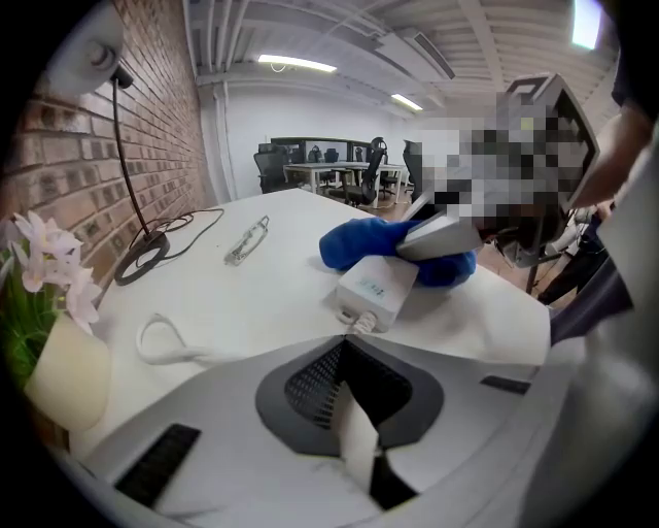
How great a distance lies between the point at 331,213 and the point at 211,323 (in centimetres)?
30.8

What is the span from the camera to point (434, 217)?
0.12m

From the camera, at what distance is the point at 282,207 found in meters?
0.40

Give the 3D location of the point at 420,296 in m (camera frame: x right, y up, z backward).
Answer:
(0.086, -0.044, -0.156)

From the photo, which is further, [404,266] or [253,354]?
[404,266]

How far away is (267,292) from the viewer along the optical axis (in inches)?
6.18

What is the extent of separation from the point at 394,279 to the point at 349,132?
4.77 meters

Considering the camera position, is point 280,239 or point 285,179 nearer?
point 280,239

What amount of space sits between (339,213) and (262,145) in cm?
286.9

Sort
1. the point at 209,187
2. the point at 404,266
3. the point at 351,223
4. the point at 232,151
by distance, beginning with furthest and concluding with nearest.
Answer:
the point at 232,151 → the point at 209,187 → the point at 351,223 → the point at 404,266

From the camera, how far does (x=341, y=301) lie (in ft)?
0.44

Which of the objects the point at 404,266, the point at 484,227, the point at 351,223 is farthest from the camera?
the point at 351,223

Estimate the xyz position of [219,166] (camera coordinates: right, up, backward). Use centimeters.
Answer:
(-247.1, 181.6, -237.7)

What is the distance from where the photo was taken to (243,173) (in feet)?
8.94

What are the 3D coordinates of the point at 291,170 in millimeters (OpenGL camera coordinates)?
(-967, 1647, -2671)

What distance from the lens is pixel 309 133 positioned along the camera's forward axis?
3079 mm

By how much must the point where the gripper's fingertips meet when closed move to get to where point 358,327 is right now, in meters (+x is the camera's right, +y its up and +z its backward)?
(0.005, -0.001, -0.002)

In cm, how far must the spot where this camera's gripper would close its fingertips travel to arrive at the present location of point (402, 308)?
6.1

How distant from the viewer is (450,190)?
0.13m

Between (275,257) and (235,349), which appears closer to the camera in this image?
(235,349)

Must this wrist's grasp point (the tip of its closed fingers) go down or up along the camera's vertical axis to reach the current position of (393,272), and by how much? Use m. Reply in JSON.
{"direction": "up", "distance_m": 0.039}

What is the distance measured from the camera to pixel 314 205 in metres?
0.41

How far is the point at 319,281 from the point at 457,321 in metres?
0.15

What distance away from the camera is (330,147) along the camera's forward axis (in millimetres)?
3608

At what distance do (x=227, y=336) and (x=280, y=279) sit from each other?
0.08 meters

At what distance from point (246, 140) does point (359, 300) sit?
3.88 m

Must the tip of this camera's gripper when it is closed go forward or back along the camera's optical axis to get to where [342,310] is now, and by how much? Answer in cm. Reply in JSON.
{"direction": "forward", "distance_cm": 2.7}
